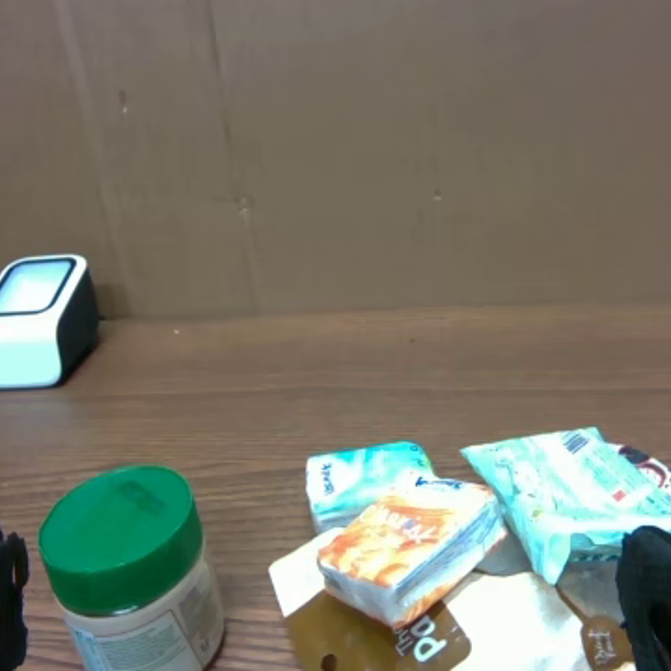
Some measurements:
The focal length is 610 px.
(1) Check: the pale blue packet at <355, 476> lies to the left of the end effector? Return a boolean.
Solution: False
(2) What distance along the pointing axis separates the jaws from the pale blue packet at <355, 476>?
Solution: 214 mm.
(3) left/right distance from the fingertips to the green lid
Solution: Left by 87 mm.
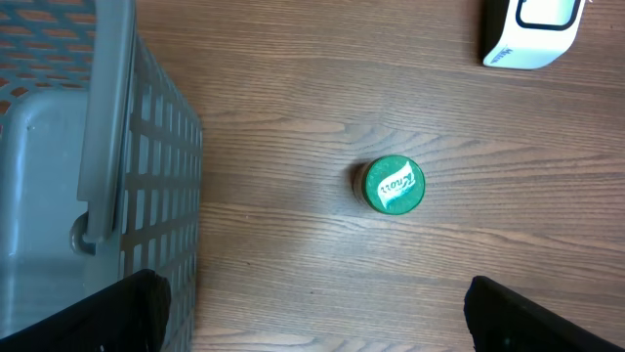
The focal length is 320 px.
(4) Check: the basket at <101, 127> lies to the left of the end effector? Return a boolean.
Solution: True
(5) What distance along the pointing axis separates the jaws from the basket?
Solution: 72 mm.
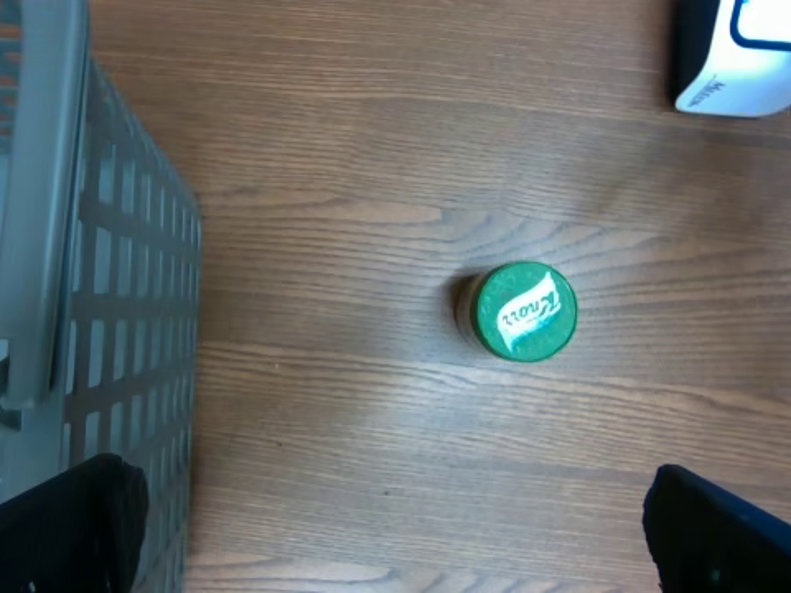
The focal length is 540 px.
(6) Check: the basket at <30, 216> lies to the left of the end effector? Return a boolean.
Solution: True
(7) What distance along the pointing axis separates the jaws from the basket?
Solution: 71 mm.
